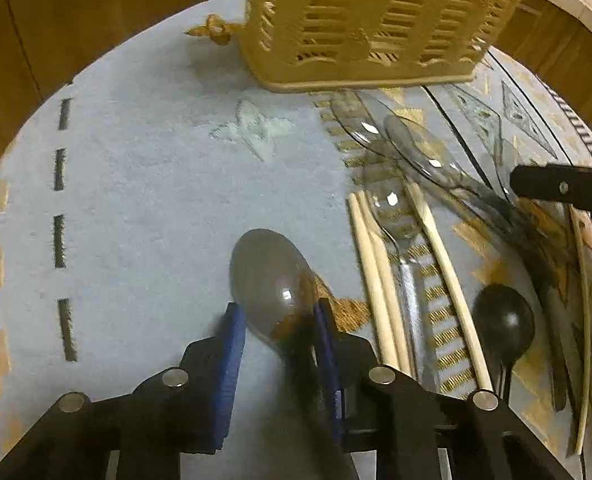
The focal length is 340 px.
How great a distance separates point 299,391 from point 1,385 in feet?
0.424

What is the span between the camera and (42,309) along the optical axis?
11.5 cm

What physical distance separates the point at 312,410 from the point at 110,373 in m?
0.080

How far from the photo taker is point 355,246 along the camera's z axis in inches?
6.02

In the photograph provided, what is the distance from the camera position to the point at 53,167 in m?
0.142

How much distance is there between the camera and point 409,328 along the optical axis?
0.463 ft

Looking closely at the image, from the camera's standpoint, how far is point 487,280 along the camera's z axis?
159mm

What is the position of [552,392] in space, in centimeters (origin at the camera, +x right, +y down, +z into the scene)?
(14.4, 8.6, 13.9)

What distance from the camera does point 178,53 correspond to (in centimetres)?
18.8

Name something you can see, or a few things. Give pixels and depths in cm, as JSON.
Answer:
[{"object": "grey spoon", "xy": [271, 274], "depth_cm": 13.4}, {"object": "black spoon", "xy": [503, 319], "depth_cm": 14.0}]

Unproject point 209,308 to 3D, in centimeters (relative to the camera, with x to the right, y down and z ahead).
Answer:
(-3.4, 2.7, 13.1)

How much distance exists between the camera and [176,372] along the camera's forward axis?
8.1 cm

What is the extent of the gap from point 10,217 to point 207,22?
0.605 feet

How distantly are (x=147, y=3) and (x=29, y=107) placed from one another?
0.635ft

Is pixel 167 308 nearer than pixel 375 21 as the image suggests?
Yes

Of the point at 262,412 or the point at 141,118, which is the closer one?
the point at 262,412

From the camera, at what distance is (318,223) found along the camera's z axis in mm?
155

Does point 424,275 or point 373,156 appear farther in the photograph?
point 373,156
